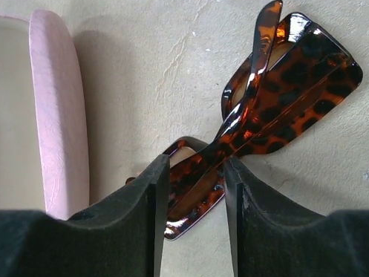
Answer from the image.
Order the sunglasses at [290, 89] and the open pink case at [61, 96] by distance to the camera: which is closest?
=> I'd say the sunglasses.
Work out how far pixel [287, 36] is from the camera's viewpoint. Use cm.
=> Looks like 12.8 centimetres.
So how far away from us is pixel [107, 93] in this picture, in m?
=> Approximately 0.195 metres.
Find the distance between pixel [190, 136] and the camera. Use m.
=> Approximately 0.172 metres.
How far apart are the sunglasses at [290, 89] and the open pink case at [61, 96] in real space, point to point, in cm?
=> Somewhere around 11.5 centimetres.
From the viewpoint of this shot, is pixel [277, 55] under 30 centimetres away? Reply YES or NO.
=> YES
